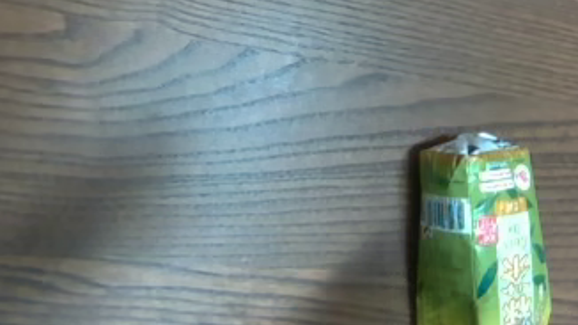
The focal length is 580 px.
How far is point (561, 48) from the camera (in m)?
0.395
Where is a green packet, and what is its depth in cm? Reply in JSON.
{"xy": [484, 304], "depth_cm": 30.7}
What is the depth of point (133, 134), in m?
0.305
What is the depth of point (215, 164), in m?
0.317
